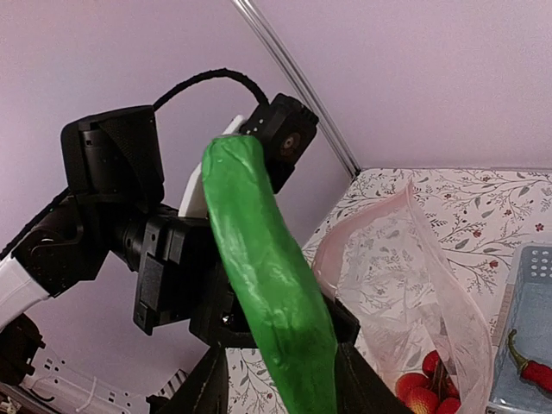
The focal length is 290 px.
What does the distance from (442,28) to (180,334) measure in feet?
2.745

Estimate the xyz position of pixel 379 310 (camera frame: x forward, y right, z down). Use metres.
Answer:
(0.447, 0.169, 0.175)

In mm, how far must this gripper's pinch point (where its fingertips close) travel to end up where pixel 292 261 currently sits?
34

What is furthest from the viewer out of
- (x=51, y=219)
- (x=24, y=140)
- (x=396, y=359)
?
(x=24, y=140)

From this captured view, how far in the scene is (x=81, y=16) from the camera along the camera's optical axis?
42.8cm

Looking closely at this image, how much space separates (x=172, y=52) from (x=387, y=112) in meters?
0.505

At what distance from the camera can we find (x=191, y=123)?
0.594 metres

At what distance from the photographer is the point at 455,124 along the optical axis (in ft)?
1.718

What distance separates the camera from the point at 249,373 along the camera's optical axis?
50.2cm

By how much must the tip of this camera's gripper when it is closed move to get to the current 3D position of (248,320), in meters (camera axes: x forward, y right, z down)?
(0.001, -0.011, -0.014)

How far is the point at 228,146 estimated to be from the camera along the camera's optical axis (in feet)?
0.344

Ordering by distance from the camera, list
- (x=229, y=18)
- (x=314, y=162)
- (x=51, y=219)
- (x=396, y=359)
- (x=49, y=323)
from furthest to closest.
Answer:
(x=314, y=162), (x=229, y=18), (x=49, y=323), (x=396, y=359), (x=51, y=219)

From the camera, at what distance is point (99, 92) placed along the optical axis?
0.479 metres

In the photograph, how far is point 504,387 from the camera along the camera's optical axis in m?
0.235

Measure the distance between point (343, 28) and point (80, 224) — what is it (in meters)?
0.602

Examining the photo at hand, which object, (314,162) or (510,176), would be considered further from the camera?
(314,162)

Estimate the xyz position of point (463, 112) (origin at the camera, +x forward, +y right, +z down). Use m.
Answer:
(0.491, 0.376, -0.187)

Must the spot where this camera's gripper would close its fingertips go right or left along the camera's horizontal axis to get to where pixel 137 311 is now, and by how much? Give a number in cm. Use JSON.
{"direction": "left", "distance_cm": 7.5}

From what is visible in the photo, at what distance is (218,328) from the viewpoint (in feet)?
0.475

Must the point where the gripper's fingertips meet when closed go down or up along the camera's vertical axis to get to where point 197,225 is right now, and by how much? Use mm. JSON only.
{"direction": "up", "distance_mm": 43}

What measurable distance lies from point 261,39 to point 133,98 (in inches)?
14.27

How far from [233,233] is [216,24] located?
687mm

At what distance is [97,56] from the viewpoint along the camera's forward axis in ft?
1.525

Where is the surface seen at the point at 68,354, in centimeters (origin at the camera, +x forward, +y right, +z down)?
(46.9, -45.1, 32.2)

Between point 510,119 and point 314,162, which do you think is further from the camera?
point 314,162

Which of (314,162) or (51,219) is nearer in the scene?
(51,219)

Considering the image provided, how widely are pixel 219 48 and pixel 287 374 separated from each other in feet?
2.271
